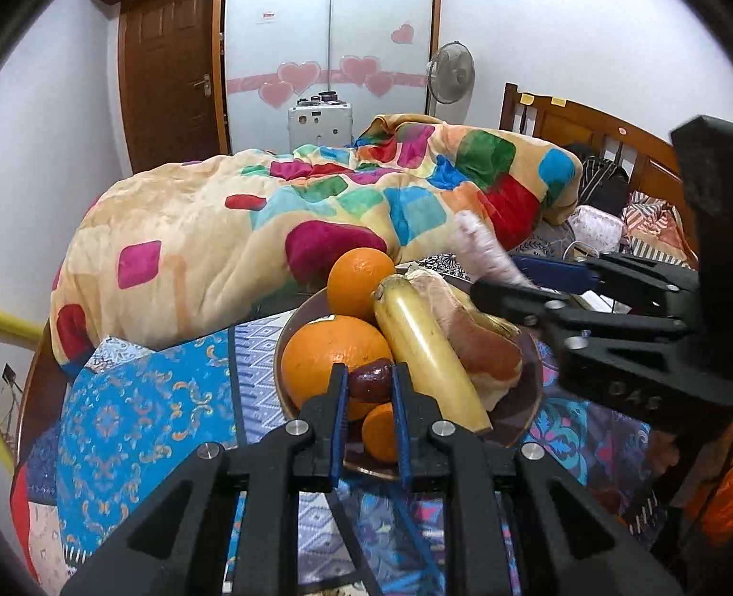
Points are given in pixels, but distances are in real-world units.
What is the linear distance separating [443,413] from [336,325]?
2.99 inches

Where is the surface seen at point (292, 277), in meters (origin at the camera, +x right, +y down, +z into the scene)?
(-0.103, -0.029, 0.401)

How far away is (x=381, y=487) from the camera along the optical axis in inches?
5.70

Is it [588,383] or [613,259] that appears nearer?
[588,383]

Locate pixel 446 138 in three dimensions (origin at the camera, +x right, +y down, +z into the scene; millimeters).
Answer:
(209, -421, 674)

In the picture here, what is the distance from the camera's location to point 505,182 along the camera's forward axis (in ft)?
1.843

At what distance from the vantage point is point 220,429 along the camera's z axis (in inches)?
6.75

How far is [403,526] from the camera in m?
0.125

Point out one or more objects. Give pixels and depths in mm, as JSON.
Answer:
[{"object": "dark red date", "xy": [371, 380], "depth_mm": 117}, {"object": "brown plate", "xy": [524, 410], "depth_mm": 159}]

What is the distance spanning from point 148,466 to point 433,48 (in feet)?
8.173

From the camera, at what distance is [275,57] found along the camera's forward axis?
4.305ft

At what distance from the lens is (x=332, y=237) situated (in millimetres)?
396

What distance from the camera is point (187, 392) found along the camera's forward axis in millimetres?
191

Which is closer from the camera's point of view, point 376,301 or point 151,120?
point 376,301

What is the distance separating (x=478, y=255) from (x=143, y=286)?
18.05 inches

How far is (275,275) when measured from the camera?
0.390m

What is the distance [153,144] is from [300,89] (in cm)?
136.0

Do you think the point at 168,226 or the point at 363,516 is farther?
the point at 168,226
